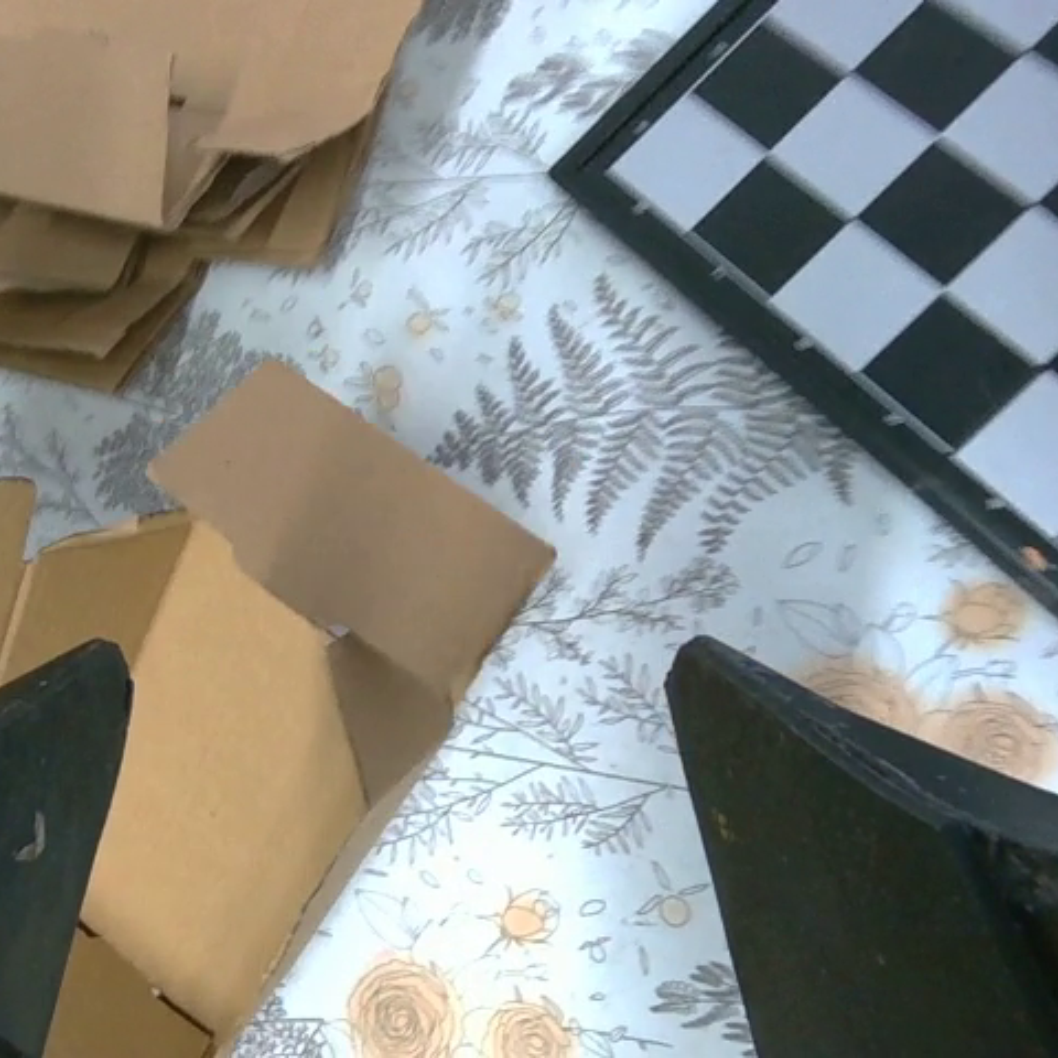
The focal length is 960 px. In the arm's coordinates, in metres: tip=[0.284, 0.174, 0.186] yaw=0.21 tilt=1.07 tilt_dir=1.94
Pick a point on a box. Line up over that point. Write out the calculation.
Box: at (307, 605)
Spot straight below the gripper: (557, 680)
Gap right in the image: about -0.036 m
Gap up in the image: about 0.015 m
Image right, in the arm's axes = (cos(yaw), sin(yaw)) = (cos(0.21), sin(0.21)) = (0.978, 0.208)
Image up, in the arm's axes = (-sin(yaw), cos(yaw)) = (-0.208, 0.978)
Move = gap right * image right + gap up * image up = -0.036 * (0.978, 0.208) + 0.015 * (-0.208, 0.978) = (-0.038, 0.007) m
Target = tip + move = (0.284, 0.174) + (-0.038, 0.007) = (0.246, 0.181) m
Distance to move = sqrt((-0.038)^2 + 0.007^2) = 0.039 m
Lined up before moving (within 0.02 m)? 0.039 >= 0.02, so no
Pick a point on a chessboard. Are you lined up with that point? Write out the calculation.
Chessboard: at (871, 166)
Spot straight below the gripper: (557, 680)
Gap right in the image: about 0.108 m
Gap up in the image: about 0.159 m
Image right, in the arm's axes = (cos(yaw), sin(yaw)) = (cos(0.21), sin(0.21)) = (0.978, 0.208)
Image up, in the arm's axes = (-sin(yaw), cos(yaw)) = (-0.208, 0.978)
Move = gap right * image right + gap up * image up = 0.108 * (0.978, 0.208) + 0.159 * (-0.208, 0.978) = (0.073, 0.178) m
Target = tip + move = (0.284, 0.174) + (0.073, 0.178) = (0.357, 0.352) m
Distance to move = sqrt(0.073^2 + 0.178^2) = 0.192 m
Lined up (within 0.02 m)? 0.192 >= 0.02, so no
